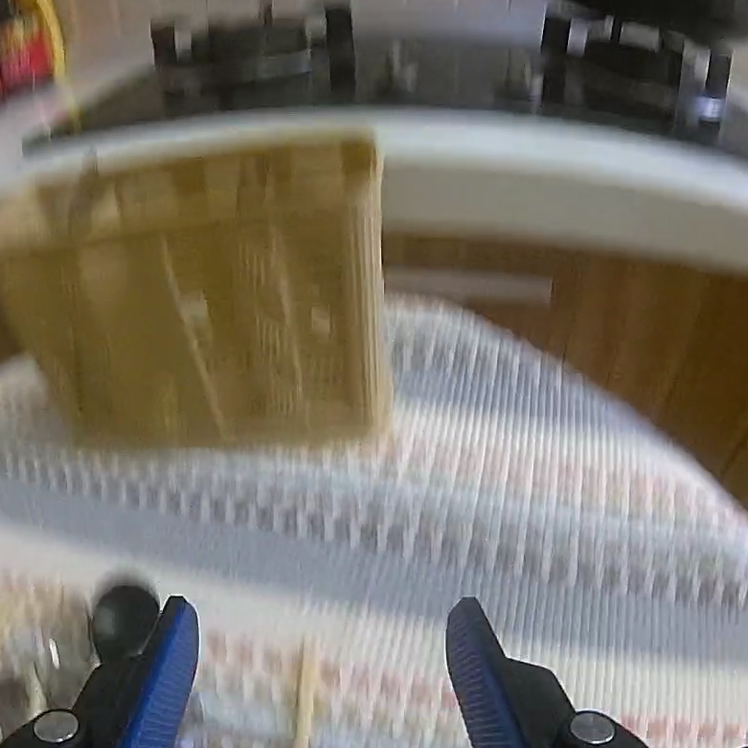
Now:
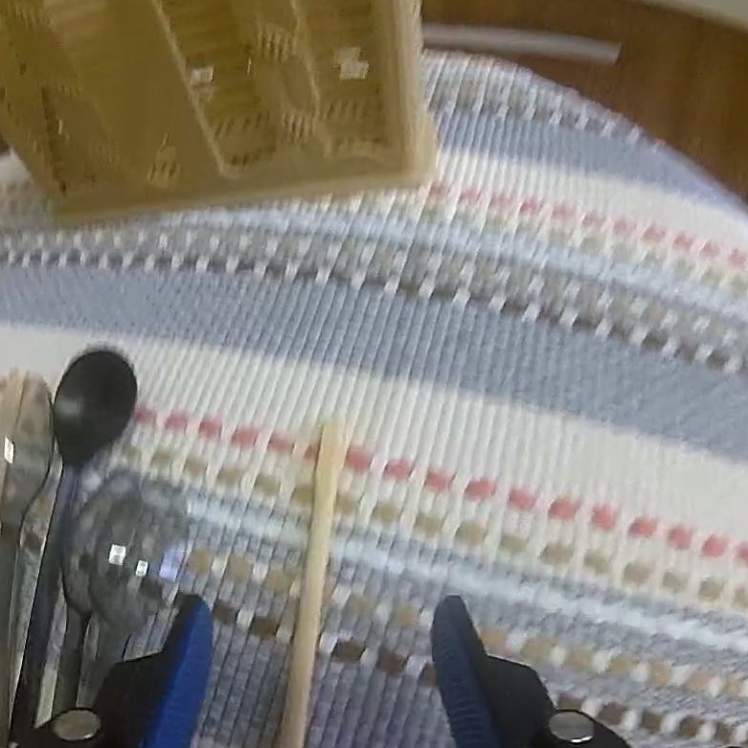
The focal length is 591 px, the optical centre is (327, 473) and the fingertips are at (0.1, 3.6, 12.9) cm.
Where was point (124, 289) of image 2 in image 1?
[142, 521]
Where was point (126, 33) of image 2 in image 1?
[150, 312]
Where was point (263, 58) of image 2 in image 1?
[259, 342]
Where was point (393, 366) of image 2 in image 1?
[356, 597]
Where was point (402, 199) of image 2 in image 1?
[364, 450]
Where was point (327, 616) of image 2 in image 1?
out of view
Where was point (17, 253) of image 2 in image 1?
[43, 464]
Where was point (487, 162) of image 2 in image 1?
[434, 413]
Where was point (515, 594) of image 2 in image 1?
out of view
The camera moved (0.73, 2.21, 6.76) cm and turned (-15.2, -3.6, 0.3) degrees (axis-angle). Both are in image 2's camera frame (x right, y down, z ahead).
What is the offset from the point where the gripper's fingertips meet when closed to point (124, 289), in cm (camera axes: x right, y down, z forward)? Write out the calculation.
Match in image 1: (142, 521)
Lens distortion: too large to triangulate
Estimated depth ~ 23.3 cm
Right of the camera ~ -8.7 cm
Down from the camera ~ -7.9 cm
Offset = (right, down, depth) - fingertips = (-8.7, -7.9, 23.3) - (0.1, 3.6, 12.9) = (-8.8, -11.5, 10.4) cm
Between the fingers? no
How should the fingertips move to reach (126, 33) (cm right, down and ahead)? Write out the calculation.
Match in image 1: (150, 312)
Lens distortion: too large to triangulate
Estimated depth ~ 15.6 cm
Right of the camera ~ -7.1 cm
Down from the camera ~ -15.5 cm
Offset = (right, down, depth) - fingertips = (-7.1, -15.5, 15.6) - (0.1, 3.6, 12.9) = (-7.2, -19.1, 2.7) cm
Between the fingers? no
